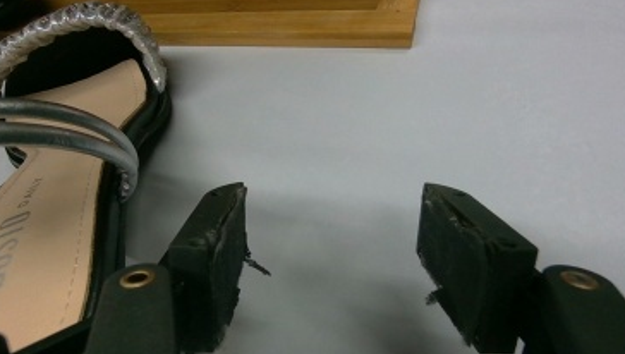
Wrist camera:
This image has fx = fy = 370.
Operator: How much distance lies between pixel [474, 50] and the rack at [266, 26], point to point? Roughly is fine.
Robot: 11 cm
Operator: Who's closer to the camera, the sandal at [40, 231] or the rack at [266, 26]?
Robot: the sandal
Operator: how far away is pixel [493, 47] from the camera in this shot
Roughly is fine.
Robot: 18 cm
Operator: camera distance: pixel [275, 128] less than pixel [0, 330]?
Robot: no
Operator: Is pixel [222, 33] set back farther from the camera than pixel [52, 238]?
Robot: yes
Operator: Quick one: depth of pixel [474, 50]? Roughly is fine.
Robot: 18 cm
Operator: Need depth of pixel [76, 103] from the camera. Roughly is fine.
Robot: 19 cm
